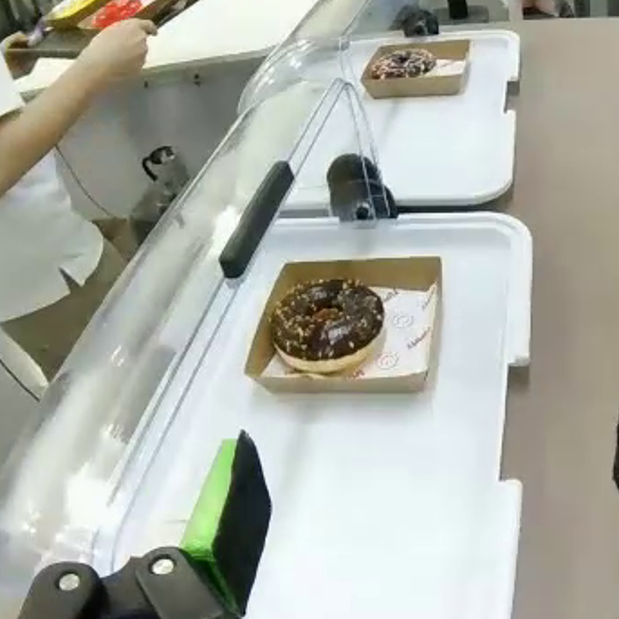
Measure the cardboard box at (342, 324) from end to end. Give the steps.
Actual span ≈ 14.7 cm
Edges: (258, 324), (439, 324)
Span in the image = 439 - 258 = 181 px
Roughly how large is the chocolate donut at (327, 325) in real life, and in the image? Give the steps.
Actual span ≈ 8.8 cm
Edges: (271, 326), (381, 326)
Span in the image = 381 - 271 = 110 px
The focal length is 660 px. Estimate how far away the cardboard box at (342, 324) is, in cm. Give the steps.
Depth = focal length * actual span / span in the image = 660 * 14.7 / 181 = 53.6 cm
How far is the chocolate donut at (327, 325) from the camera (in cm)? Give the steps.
Depth = focal length * actual span / span in the image = 660 * 8.8 / 110 = 52.8 cm
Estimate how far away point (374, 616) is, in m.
0.345
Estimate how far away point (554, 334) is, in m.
0.510
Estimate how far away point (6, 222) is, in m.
0.738
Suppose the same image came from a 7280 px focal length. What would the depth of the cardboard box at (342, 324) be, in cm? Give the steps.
Depth = focal length * actual span / span in the image = 7280 * 14.7 / 181 = 591.2 cm
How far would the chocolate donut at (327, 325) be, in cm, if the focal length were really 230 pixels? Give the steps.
Depth = focal length * actual span / span in the image = 230 * 8.8 / 110 = 18.4 cm
